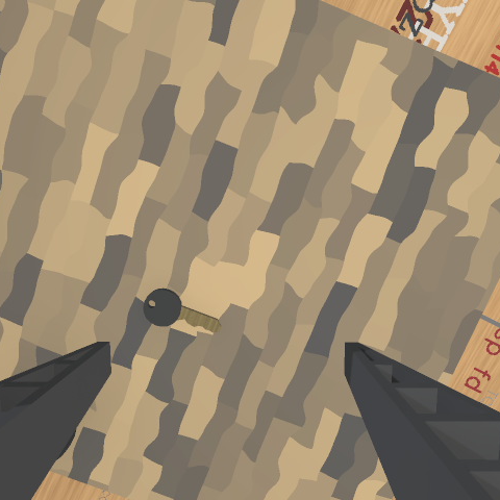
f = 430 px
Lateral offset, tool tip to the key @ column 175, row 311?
Left: 0.029 metres
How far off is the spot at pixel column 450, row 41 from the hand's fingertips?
0.179 metres
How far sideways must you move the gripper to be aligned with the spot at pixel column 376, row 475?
Right: 0.077 metres
